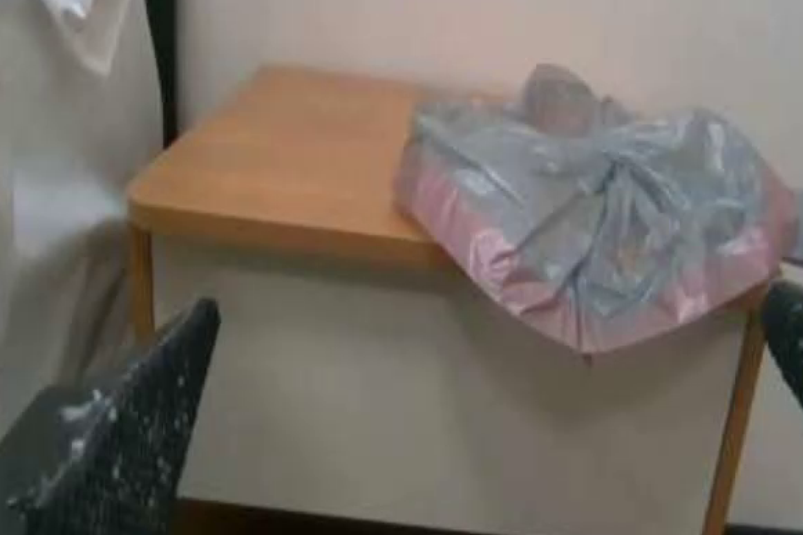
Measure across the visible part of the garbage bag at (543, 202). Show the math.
Actual span: about 22.2 cm
Edges: (401, 161), (776, 269)
Span in the image = sqrt((776 - 401)^2 + (269 - 161)^2) = 390 px
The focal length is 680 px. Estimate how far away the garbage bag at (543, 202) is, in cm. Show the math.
Depth = focal length * actual span / span in the image = 680 * 22.2 / 390 = 38.7 cm
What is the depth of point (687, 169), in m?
0.418
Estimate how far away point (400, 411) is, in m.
0.441
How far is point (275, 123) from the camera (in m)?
0.541
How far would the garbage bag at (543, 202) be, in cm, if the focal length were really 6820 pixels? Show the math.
Depth = focal length * actual span / span in the image = 6820 * 22.2 / 390 = 388.2 cm
